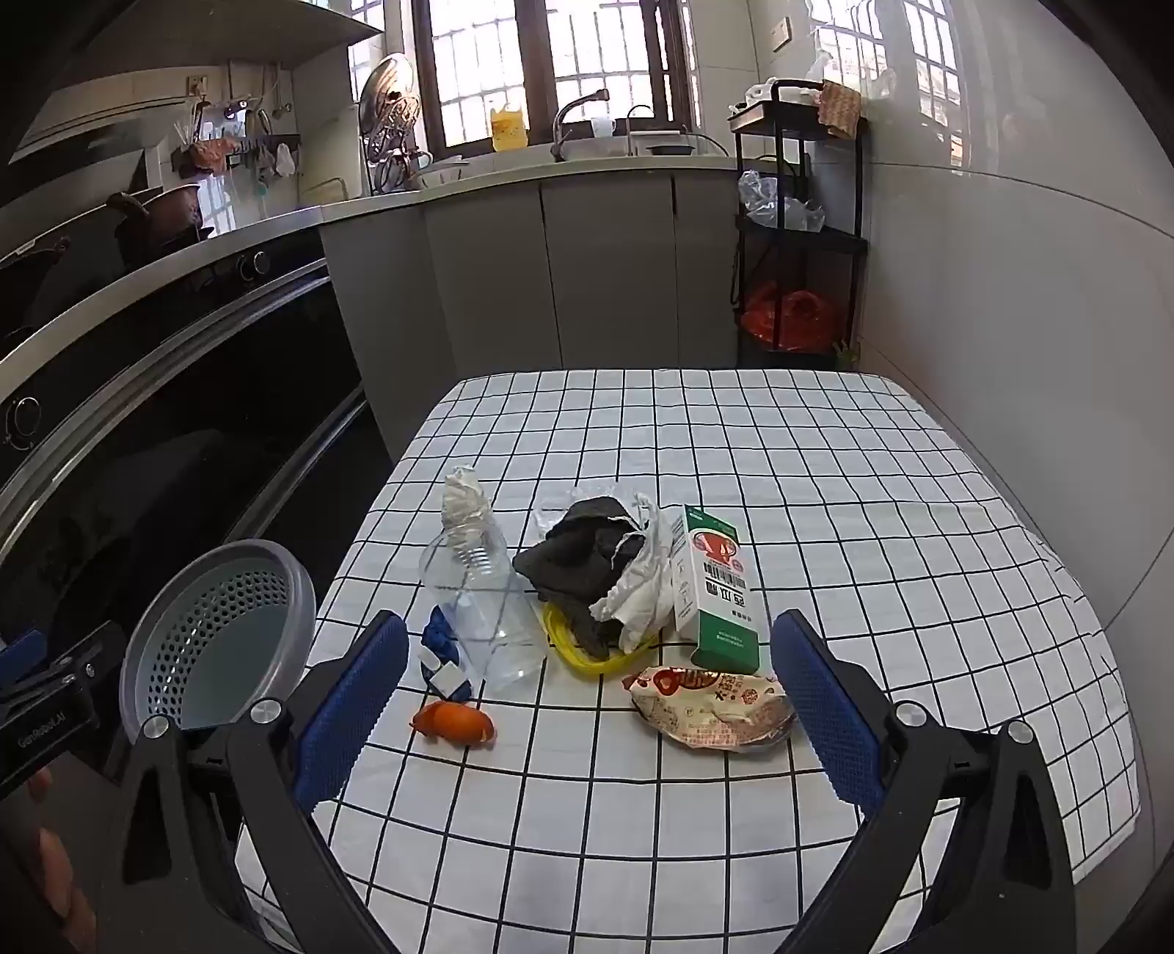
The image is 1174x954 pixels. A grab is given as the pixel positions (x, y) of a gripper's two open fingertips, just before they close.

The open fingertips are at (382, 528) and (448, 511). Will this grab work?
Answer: No

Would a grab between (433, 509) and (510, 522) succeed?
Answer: Yes

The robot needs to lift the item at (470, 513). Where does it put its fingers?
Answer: [[432, 522], [504, 506]]

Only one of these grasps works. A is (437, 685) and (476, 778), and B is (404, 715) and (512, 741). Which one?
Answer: B

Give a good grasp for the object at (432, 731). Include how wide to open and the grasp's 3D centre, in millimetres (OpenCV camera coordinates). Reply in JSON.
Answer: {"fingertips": [[406, 730], [506, 723]], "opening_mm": 67, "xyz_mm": [-84, 141, 246]}

